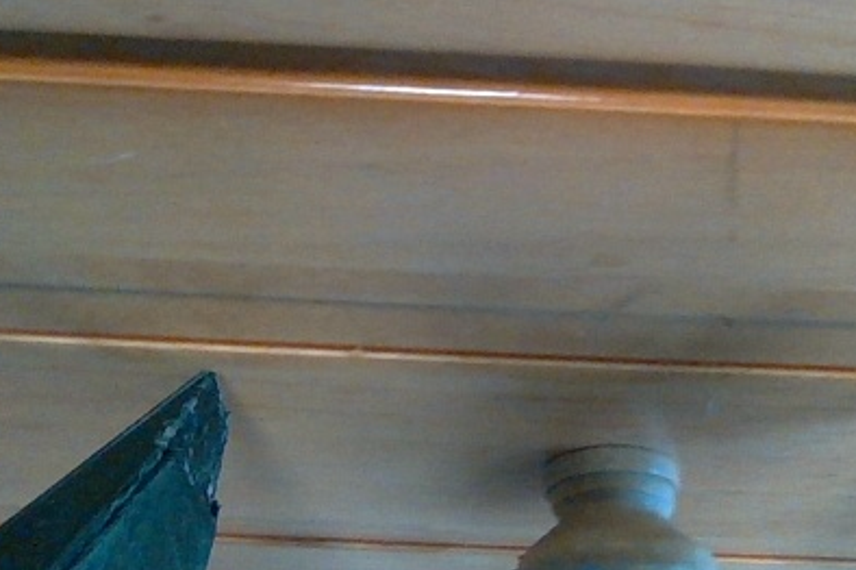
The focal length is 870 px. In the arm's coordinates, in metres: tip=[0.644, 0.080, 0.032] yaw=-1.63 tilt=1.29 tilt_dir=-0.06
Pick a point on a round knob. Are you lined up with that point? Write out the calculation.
Round knob: at (613, 551)
Spot straight below the gripper: (558, 393)
Offset right in the picture ≈ 0.008 m
Offset up in the picture ≈ -0.012 m
Picture right, in the arm's axes = (cos(yaw), sin(yaw)) = (cos(-1.63), sin(-1.63)) = (-0.059, -0.998)
Picture up, in the arm's axes = (-sin(yaw), cos(yaw)) = (0.998, -0.059)
Move = offset right * picture right + offset up * picture up = 0.008 * (-0.059, -0.998) + (-0.012) * (0.998, -0.059) = (-0.012, -0.007) m
Target = tip + move = (0.644, 0.080) + (-0.012, -0.007) = (0.632, 0.073) m
Length of the move = sqrt((-0.012)^2 + (-0.007)^2) = 0.014 m
Lined up (within 0.02 m)? 0.014 < 0.02, so yes
